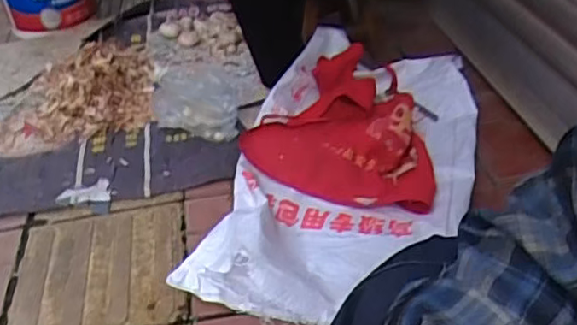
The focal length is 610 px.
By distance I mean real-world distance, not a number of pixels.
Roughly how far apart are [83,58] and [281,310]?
1009mm

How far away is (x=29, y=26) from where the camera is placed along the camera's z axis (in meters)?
1.94

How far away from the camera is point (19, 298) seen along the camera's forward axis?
1.05 m

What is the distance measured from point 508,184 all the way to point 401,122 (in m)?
0.25

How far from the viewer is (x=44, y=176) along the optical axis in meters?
1.31

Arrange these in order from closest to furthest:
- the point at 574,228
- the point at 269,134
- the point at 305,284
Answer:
the point at 574,228
the point at 305,284
the point at 269,134

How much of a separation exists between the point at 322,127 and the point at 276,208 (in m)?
0.28

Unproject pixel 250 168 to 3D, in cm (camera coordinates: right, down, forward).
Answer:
(-7.6, 1.1, 122.8)

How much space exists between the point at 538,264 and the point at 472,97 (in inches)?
47.33

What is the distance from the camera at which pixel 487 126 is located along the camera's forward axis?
1.40 m

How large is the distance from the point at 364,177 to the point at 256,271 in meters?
0.37

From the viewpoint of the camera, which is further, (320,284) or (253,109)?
(253,109)

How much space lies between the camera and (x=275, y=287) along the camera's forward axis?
0.96 metres

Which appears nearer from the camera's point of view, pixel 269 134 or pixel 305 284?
pixel 305 284

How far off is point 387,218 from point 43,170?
74.4cm

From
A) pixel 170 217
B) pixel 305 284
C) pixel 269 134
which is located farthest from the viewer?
pixel 269 134

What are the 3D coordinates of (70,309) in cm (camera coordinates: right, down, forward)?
(-36.0, 24.1, 101.2)

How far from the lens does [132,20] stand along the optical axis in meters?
2.02

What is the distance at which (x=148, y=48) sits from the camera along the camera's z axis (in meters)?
1.81

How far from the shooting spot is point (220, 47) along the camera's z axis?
1.74 meters

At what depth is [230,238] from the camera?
100.9 cm

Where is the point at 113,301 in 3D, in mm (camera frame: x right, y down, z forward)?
(-290, 231, 1020)

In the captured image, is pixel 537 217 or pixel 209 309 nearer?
pixel 537 217
